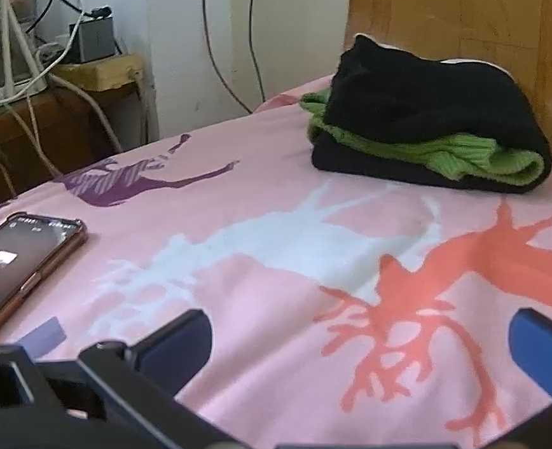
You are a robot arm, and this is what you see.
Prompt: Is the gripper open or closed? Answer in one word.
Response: Open

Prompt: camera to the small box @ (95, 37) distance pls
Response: 23.5 inches

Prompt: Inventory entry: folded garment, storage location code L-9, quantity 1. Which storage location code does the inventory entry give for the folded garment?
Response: L-9

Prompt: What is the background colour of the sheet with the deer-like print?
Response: Pink

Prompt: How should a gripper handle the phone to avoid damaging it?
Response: Grip gently by its edges

